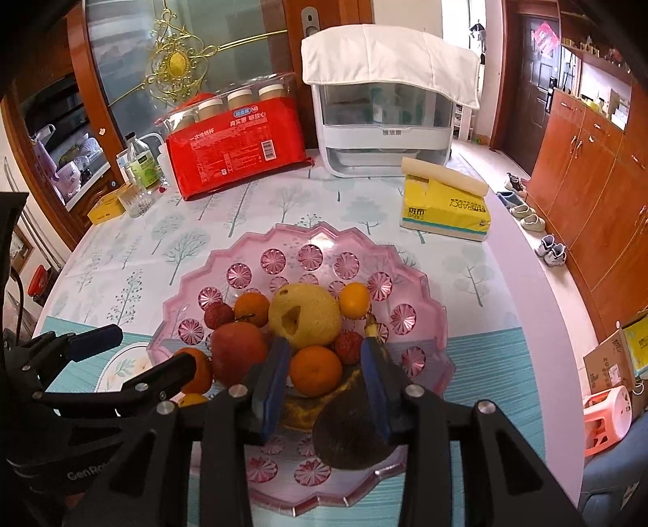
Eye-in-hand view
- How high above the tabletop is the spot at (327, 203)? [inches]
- Roughly 0.0 inches.
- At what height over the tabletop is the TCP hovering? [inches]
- Roughly 4.8 inches.
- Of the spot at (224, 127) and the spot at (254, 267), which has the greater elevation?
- The spot at (224, 127).
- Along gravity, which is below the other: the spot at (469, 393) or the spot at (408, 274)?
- The spot at (469, 393).
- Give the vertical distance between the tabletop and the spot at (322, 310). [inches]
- Roughly 2.3 inches.
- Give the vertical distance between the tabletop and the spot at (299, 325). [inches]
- Roughly 2.1 inches.
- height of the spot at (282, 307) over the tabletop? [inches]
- Roughly 2.2 inches.
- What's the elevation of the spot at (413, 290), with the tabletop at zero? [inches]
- Roughly 2.3 inches.
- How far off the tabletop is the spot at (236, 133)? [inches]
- Roughly 4.4 inches.
